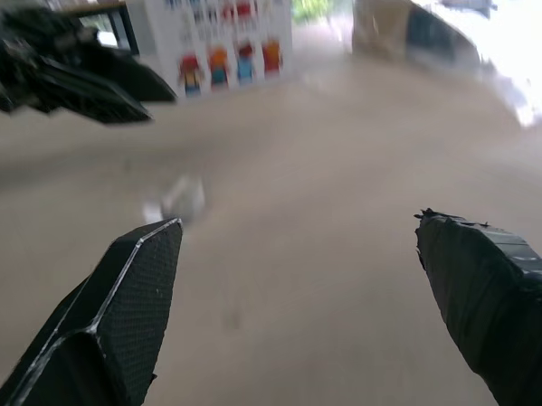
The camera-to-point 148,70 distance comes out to 10 inches.
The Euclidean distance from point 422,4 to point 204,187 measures 16 inches.
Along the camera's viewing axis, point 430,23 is 17 inches out.
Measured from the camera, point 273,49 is 17 inches away.
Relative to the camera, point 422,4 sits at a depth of 18 inches.
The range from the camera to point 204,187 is 9 inches.
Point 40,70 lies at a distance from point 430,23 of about 17 inches.
